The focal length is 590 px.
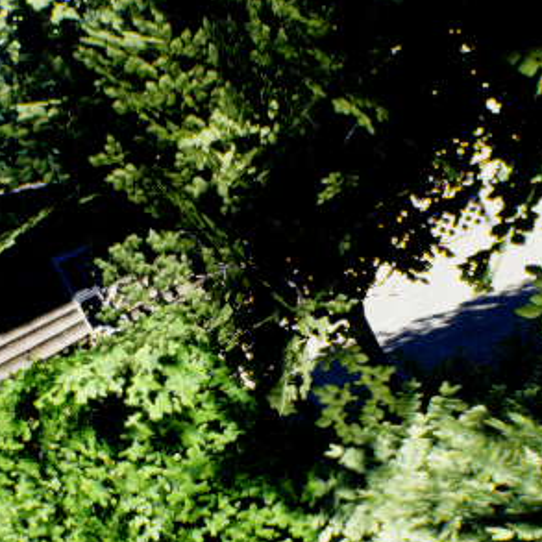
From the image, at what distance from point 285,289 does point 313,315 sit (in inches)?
9.3

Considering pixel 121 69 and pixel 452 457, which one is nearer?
pixel 121 69

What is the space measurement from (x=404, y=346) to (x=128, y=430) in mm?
5180

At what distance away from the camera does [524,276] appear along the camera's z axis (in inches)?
367

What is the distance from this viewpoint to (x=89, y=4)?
3.42m

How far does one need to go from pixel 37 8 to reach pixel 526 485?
3427 mm

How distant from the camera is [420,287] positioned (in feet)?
38.7

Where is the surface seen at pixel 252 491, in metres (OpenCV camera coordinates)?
(-0.15, 1.59, 4.12)

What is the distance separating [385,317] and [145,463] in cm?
705

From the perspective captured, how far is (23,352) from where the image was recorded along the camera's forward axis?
826cm

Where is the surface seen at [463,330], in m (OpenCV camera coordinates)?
(2.49, 0.84, 8.21)

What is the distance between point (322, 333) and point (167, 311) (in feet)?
2.67

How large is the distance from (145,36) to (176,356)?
2.04m

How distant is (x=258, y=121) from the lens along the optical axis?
282 cm

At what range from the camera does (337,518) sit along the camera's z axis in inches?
156

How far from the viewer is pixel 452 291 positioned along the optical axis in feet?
34.2

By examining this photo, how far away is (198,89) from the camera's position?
3258 millimetres

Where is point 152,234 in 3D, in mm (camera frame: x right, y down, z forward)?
(-550, -158, 2668)

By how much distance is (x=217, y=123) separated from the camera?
2.85 meters
